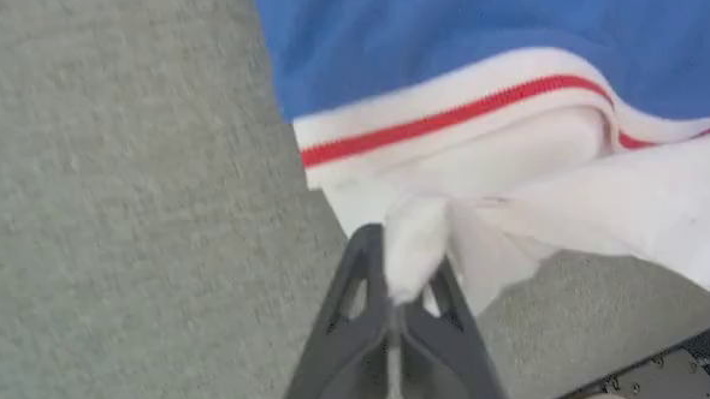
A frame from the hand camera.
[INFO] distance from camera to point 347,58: 14.2 cm.
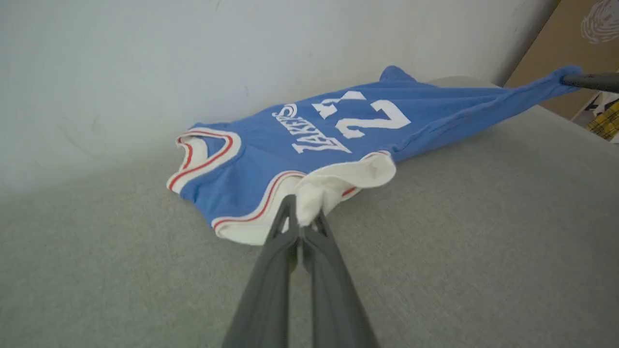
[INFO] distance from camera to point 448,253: 18.9 cm.
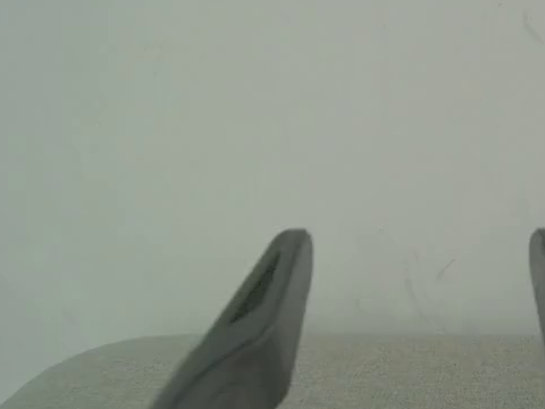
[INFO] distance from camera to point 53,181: 65.3 cm.
